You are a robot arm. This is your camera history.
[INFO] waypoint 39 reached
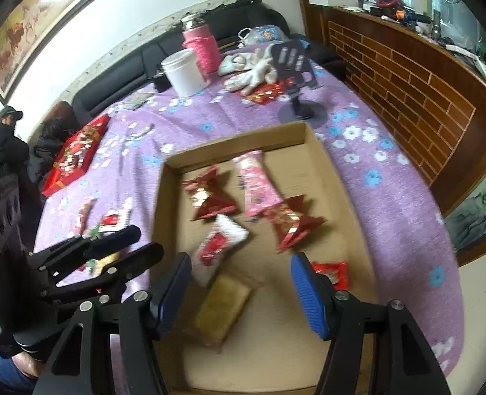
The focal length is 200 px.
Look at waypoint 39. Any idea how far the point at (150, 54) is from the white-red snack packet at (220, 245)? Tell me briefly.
About 1544 millimeters.

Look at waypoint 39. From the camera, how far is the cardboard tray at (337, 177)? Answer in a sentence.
That's 185 millimeters.

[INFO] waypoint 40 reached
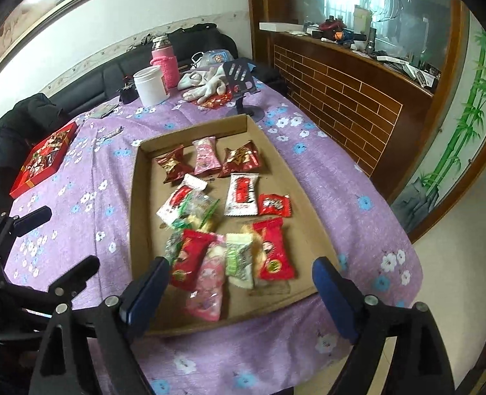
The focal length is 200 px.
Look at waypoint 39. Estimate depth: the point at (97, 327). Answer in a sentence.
The camera is 52 millimeters from the point at (97, 327).

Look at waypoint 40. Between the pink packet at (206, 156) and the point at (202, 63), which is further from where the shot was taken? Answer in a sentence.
The point at (202, 63) sits farther back.

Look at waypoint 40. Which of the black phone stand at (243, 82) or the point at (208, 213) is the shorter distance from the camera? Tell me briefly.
Closer: the point at (208, 213)

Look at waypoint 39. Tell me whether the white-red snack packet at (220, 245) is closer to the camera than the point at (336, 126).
Yep

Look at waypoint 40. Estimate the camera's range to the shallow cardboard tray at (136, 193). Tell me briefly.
Estimated at 259 millimeters.

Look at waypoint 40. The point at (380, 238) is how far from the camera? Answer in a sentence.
The camera is 213 millimeters from the point at (380, 238).

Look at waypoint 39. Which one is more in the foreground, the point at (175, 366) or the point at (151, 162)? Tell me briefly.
Should be the point at (175, 366).

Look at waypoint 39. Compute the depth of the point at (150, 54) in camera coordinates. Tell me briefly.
Estimated at 1061 millimeters.

